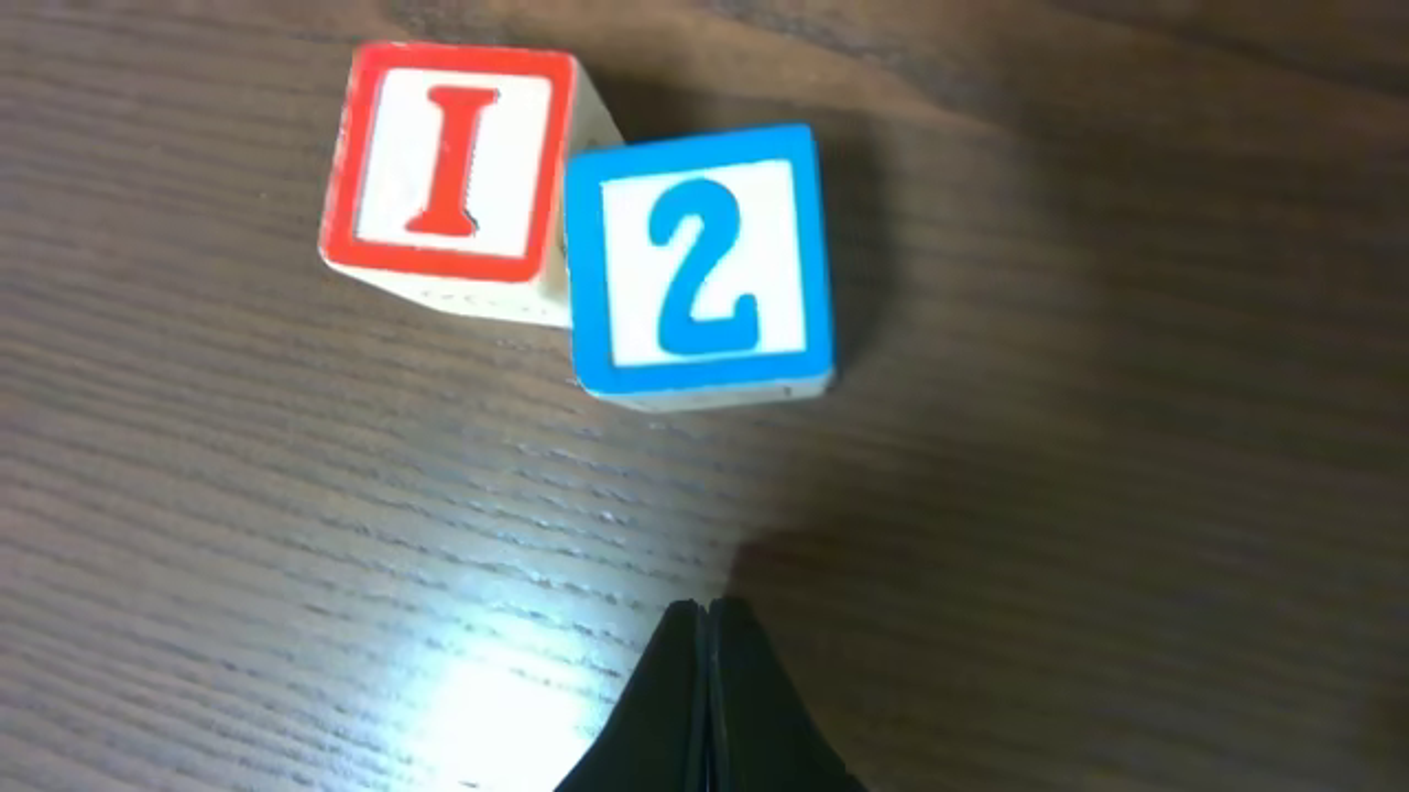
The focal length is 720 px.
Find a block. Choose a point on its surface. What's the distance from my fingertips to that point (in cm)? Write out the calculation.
Where the fingertips would meet: at (696, 655), depth: about 9.5 cm
Block: at (701, 300), depth: about 8.1 cm
Forward = object depth - fingertip depth = 8.1 - 9.5 = -1.4 cm
Right of the fingertips: about 0.1 cm
Down from the fingertips: about -4.5 cm
Distance = sqrt(forward^2 + right^2 + down^2) = sqrt((-1.4)^2 + 0.1^2 + (-4.5)^2) = 4.7 cm
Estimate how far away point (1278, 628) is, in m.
0.097
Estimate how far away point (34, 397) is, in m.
0.127
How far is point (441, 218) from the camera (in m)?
0.086
